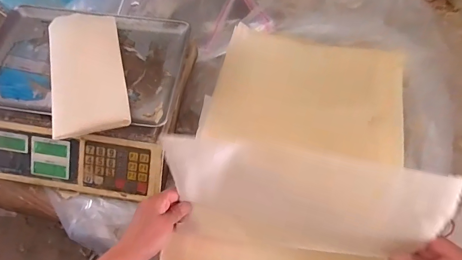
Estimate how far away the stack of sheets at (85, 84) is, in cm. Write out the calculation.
Opposite edges: (80, 13), (90, 134)
True span ≈ 19.4 cm
Span in the image = √((90 - 80)² + (134 - 13)²) = 121 px
Focal length ≈ 330 px
Depth = focal length × true span / span in the image = 330 × 19.4 / 121 = 52.9 cm
